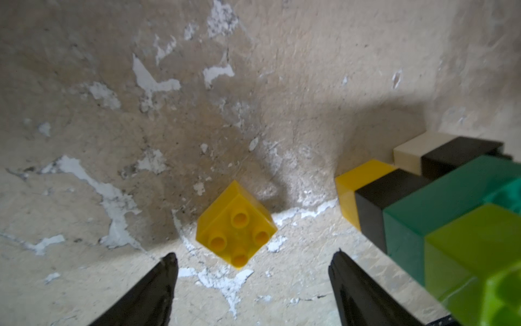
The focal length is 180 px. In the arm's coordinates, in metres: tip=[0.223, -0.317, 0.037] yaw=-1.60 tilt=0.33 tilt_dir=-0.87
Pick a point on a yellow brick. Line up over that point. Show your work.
Yellow brick: pixel (236, 225)
Where the gripper would land: (255, 254)
Offset right in the image ≈ -0.011 m
Offset up in the image ≈ 0.021 m
Image right, in the arm's axes = (cos(yaw), sin(yaw)) = (cos(-1.60), sin(-1.60)) = (-0.029, -1.000)
Image up, in the arm's axes = (-sin(yaw), cos(yaw)) = (1.000, -0.029)
Move = offset right × image right + offset up × image up = -0.011 × (-0.029, -1.000) + 0.021 × (1.000, -0.029) = (0.021, 0.010) m
Goal = tip + move = (0.223, -0.317) + (0.021, 0.010) = (0.244, -0.307) m
Distance to move = √(0.021² + 0.010²) = 0.023 m
Already lined up (within 0.02 m)? 0.023 ≥ 0.02, so no
